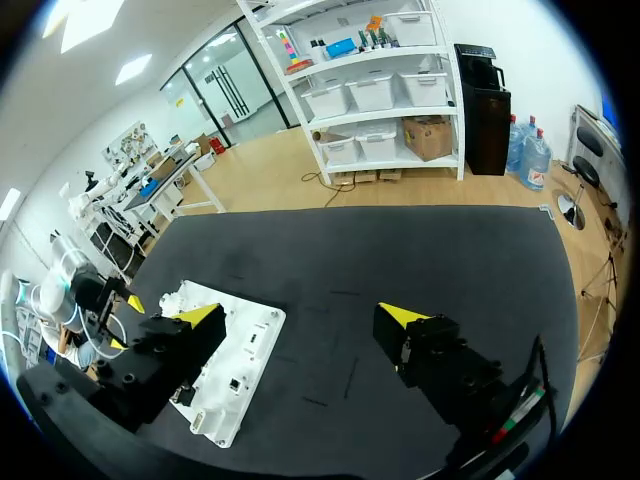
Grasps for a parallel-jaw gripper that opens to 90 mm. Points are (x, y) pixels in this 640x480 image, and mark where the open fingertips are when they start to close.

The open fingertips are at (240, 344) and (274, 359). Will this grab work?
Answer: Yes

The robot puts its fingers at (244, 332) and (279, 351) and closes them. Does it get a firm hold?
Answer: Yes

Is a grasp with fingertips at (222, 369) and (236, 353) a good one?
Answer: No

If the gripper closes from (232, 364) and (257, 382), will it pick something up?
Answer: No

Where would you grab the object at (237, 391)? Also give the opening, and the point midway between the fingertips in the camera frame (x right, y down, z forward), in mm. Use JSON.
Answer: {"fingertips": [[226, 391], [258, 381]], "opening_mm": 61, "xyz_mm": [-95, 216, 230]}

